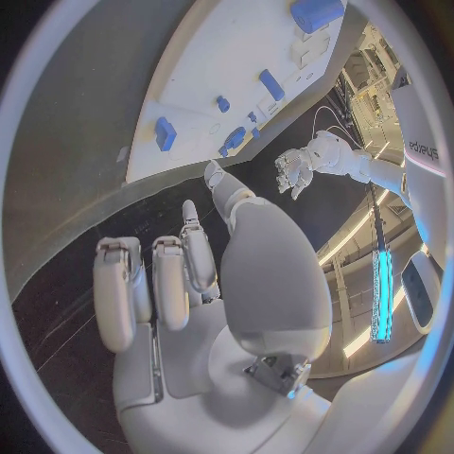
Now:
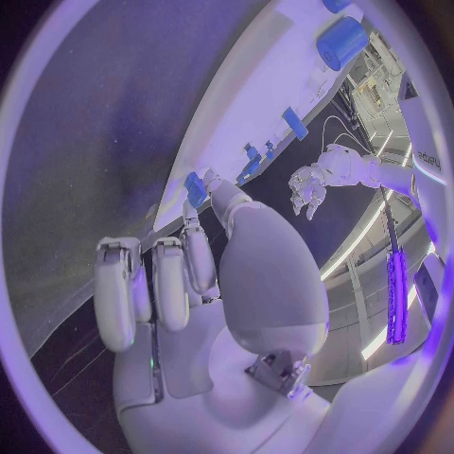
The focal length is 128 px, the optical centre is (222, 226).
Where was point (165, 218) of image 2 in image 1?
[138, 168]
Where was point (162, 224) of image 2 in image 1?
[135, 176]
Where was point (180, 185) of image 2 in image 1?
[150, 130]
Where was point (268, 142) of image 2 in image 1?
[250, 114]
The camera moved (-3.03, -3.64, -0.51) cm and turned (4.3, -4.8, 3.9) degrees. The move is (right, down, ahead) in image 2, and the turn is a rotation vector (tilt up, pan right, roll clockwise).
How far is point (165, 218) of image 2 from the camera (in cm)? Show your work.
Match in image 1: (138, 168)
Lens distortion: too large to triangulate
Estimated depth ~ 17.7 cm
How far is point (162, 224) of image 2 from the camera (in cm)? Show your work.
Match in image 1: (135, 176)
Lens distortion: too large to triangulate
Estimated depth ~ 18.1 cm
